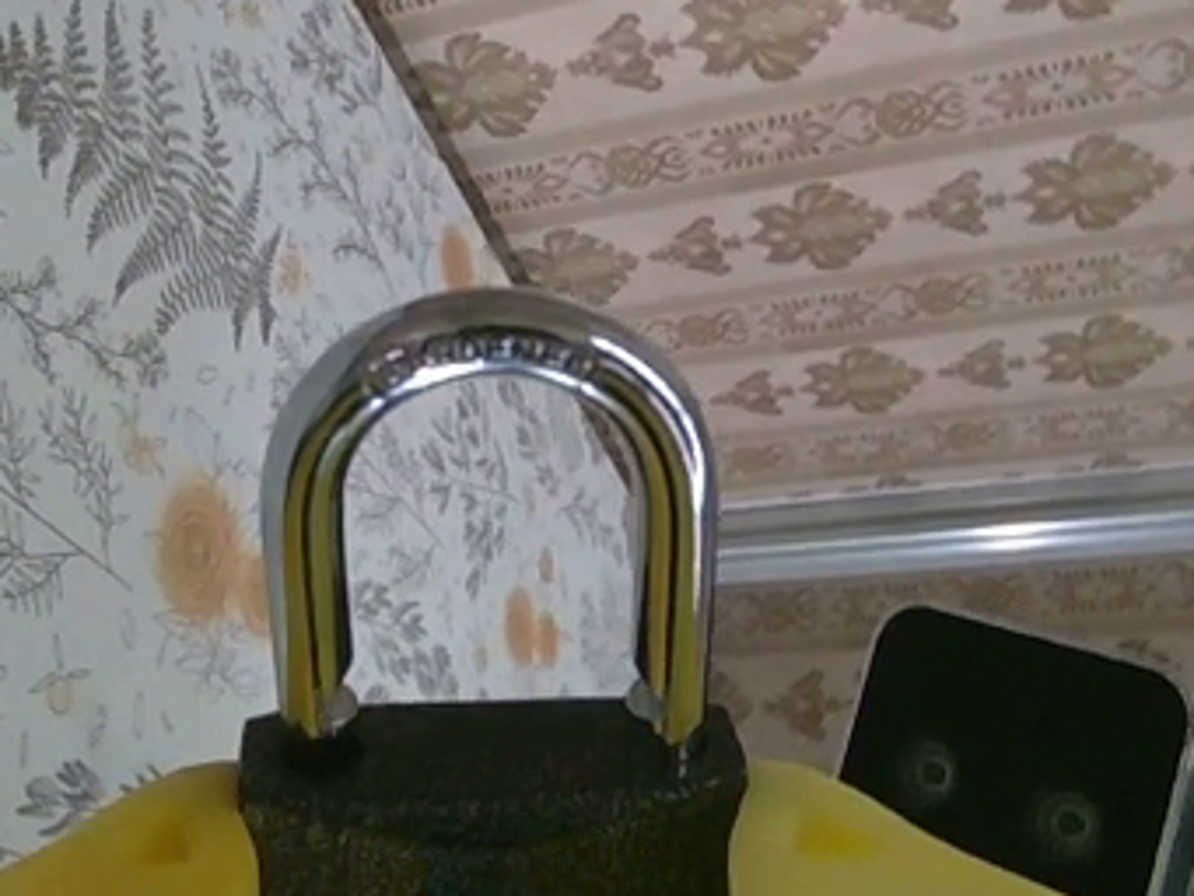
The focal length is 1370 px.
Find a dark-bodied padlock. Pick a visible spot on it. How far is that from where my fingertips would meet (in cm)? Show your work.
Where the fingertips would meet: at (507, 854), depth ≈ 9.4 cm
Dark-bodied padlock: at (488, 876), depth ≈ 8.3 cm
Ahead = object depth - fingertip depth = 8.3 - 9.4 = -1.1 cm
Right of the fingertips ≈ -0.1 cm
Down from the fingertips ≈ -0.3 cm
Distance = √(ahead² + right² + down²) = √((-1.1)² + (-0.1)² + (-0.3)²) = 1.1 cm
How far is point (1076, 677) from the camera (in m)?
0.16
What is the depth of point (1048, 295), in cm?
74.2
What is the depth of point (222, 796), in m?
0.09
